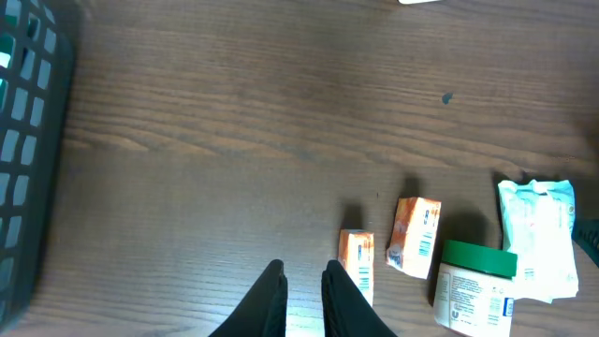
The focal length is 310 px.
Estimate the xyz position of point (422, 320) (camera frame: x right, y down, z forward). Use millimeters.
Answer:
(132, 166, 330)

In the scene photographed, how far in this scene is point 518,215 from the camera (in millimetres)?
326

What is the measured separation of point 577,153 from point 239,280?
42.7cm

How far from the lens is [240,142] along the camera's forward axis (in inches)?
13.37

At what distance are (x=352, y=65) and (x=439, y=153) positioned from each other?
5.69 inches

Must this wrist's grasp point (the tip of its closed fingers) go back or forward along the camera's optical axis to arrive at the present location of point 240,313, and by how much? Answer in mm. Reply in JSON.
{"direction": "back", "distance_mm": 32}

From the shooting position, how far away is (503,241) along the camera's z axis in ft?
1.108

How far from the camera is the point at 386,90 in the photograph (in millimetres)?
359

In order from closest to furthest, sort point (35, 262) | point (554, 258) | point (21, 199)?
1. point (21, 199)
2. point (35, 262)
3. point (554, 258)

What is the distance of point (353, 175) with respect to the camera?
1.128ft

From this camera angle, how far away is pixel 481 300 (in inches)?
10.72

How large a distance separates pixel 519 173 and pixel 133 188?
1.449 feet

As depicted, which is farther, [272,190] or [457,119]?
[457,119]

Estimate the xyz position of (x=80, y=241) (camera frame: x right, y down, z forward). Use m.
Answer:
(-0.232, 0.076, 0.316)

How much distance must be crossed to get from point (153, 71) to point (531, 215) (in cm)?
44.5

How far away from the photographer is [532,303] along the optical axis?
1.118 ft

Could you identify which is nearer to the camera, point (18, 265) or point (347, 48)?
point (18, 265)

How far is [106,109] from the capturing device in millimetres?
334

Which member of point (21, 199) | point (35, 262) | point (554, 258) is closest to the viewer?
point (21, 199)

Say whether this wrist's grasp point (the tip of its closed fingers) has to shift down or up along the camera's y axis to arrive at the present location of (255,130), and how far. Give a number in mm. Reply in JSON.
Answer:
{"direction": "up", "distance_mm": 77}

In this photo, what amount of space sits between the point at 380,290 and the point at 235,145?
22.5 cm

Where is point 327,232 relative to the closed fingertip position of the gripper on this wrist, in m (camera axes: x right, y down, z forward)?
(0.029, 0.036, 0.239)

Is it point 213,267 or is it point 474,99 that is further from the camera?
point 474,99

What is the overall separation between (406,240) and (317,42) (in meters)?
0.243

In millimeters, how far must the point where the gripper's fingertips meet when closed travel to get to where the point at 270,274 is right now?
15

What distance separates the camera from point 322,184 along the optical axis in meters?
0.340

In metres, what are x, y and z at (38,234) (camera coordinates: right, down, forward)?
(-0.266, 0.066, 0.304)
